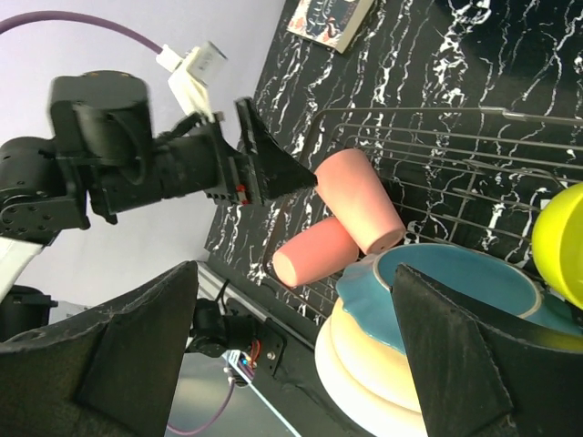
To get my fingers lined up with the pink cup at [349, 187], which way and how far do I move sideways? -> Right: 7.2 cm.
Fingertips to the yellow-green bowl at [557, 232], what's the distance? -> 23.0 cm.
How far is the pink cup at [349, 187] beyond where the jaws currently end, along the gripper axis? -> 24.9 cm.
